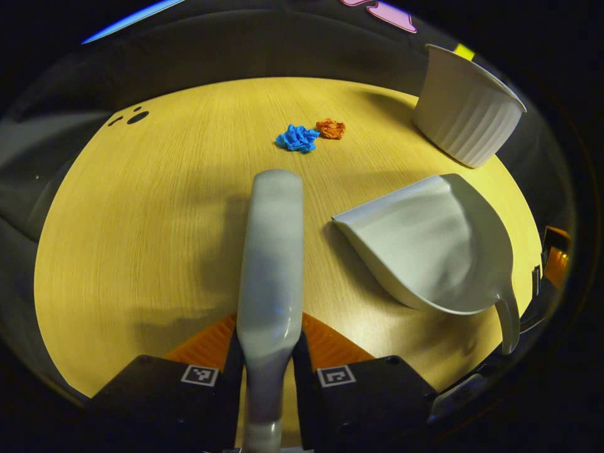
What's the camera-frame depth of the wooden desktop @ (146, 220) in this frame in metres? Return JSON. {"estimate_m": 0.166}
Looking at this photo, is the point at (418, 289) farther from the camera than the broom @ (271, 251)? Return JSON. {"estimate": true}
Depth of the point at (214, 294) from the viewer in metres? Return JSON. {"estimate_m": 0.142}
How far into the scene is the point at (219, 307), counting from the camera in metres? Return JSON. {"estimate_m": 0.138}
